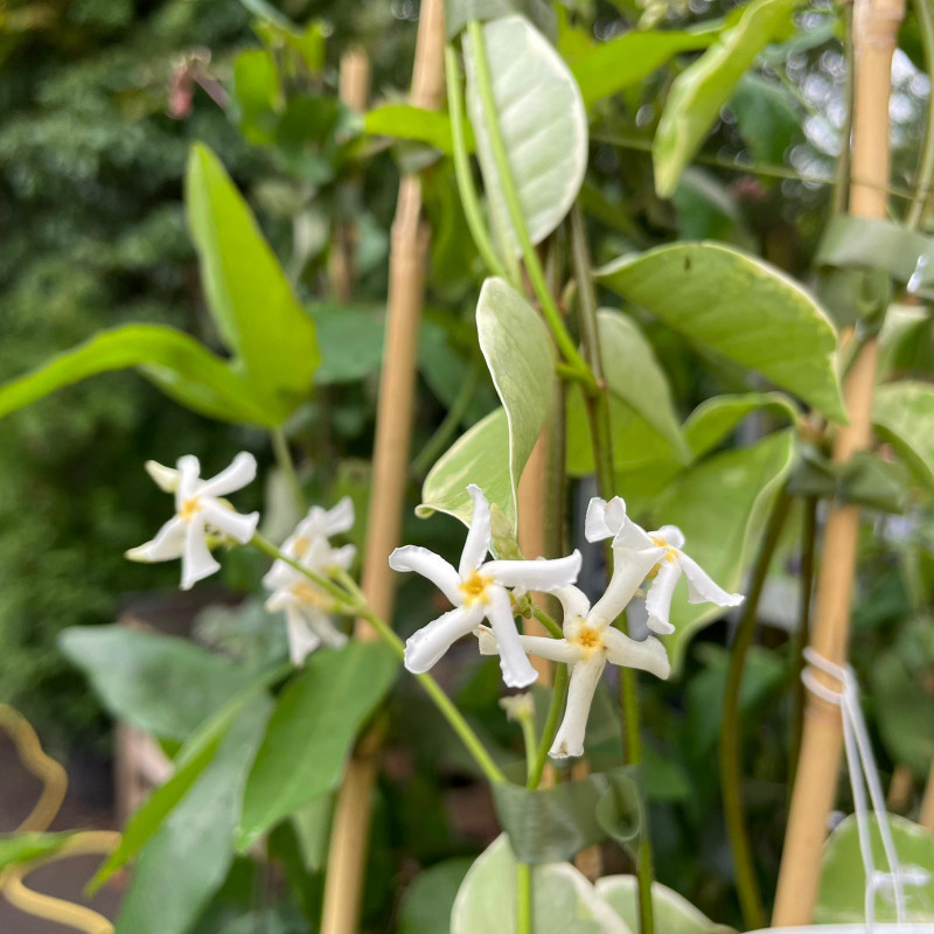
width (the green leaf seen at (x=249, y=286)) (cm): 1.5
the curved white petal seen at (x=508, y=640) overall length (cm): 1.0
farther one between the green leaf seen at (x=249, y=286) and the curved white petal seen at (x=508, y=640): green leaf
